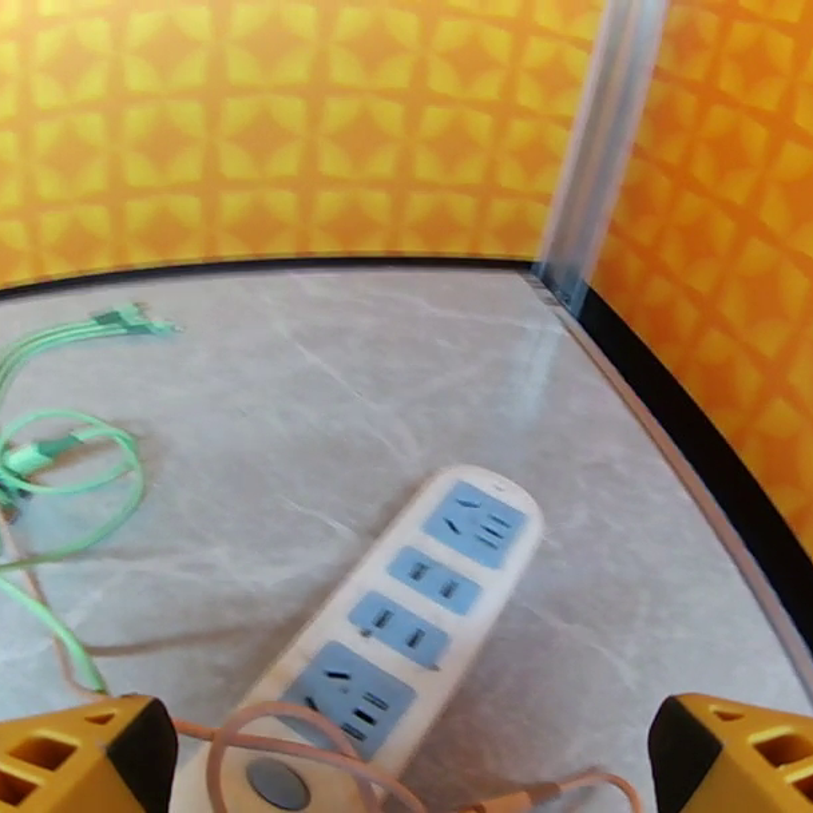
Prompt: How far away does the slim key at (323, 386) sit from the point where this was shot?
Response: I don't see the slim key anywhere in the frame.

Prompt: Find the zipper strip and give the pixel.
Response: I can't tell, because I don't see any zipper strip.

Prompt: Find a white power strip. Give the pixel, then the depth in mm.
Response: (400, 623), 180 mm

